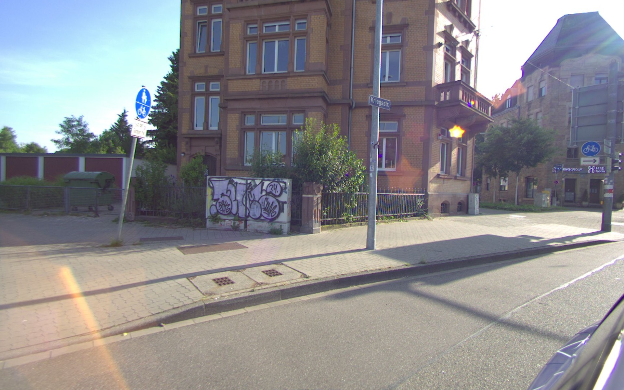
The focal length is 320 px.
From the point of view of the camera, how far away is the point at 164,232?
7842 mm

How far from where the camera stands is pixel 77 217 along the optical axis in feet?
33.2

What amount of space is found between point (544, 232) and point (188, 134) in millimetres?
15073

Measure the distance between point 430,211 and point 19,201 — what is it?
1574 centimetres

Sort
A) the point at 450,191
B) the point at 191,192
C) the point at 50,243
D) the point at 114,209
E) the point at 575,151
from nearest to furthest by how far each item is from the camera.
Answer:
the point at 50,243 → the point at 191,192 → the point at 114,209 → the point at 450,191 → the point at 575,151

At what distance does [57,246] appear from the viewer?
5952mm

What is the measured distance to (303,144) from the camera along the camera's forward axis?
8.55m

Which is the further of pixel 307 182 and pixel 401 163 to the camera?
pixel 401 163

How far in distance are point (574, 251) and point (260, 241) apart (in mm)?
7794

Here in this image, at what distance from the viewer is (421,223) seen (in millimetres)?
11110

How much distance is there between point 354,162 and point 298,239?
315 cm

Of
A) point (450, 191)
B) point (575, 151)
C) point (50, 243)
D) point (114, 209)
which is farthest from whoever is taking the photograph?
point (575, 151)

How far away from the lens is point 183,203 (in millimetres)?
9857

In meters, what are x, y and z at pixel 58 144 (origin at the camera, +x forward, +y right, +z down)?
(27.18, -21.03, -3.82)

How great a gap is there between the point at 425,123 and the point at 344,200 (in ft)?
20.5

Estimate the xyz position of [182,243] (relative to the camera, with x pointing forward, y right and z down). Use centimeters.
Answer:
(660, -256, 103)

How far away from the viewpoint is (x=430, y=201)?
44.8 ft

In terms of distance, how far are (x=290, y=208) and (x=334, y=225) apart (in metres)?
1.37

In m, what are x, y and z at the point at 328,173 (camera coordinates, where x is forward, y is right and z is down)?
(8.80, 0.56, -0.48)

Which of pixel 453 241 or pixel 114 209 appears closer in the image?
pixel 453 241

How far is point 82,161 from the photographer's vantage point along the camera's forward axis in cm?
1759

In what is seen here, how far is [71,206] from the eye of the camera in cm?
1314

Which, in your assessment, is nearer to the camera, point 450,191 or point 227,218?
point 227,218
